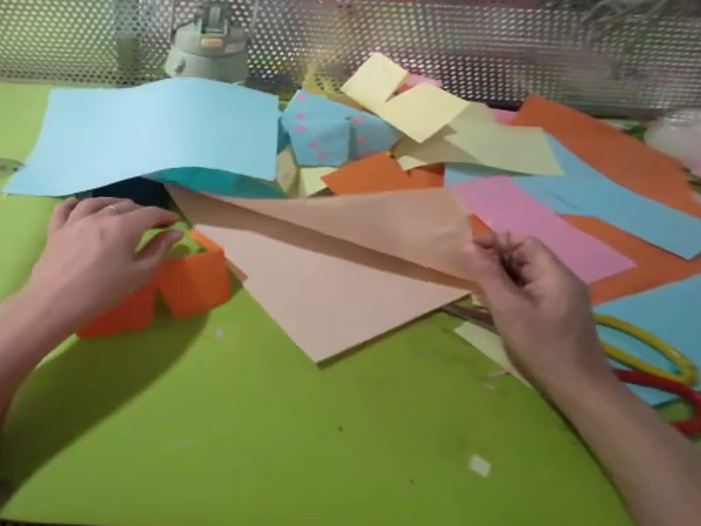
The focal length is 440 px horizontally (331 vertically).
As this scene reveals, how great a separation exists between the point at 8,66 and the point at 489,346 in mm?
764

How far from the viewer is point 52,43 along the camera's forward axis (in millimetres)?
571

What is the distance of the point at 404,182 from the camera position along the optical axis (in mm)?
514

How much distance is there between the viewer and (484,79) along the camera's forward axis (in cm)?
82.1

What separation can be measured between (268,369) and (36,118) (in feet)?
1.52

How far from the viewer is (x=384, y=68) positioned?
455 millimetres

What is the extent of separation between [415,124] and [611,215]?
9.72 inches

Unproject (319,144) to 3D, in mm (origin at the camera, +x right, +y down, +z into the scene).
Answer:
(-25, -162, 465)

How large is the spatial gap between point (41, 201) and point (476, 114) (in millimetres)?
530

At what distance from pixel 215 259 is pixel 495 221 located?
307mm

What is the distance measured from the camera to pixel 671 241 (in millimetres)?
587

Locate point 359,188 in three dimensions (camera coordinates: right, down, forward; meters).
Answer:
(0.012, -0.102, 0.496)

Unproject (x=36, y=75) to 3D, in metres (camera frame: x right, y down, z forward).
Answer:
(-0.446, -0.358, 0.491)

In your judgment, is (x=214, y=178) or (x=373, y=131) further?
(x=373, y=131)

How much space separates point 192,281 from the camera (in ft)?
1.11

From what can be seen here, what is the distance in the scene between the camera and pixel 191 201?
41.1cm

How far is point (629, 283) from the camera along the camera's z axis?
52.7 cm

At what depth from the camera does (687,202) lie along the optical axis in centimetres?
65.2

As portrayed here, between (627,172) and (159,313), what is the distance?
583mm
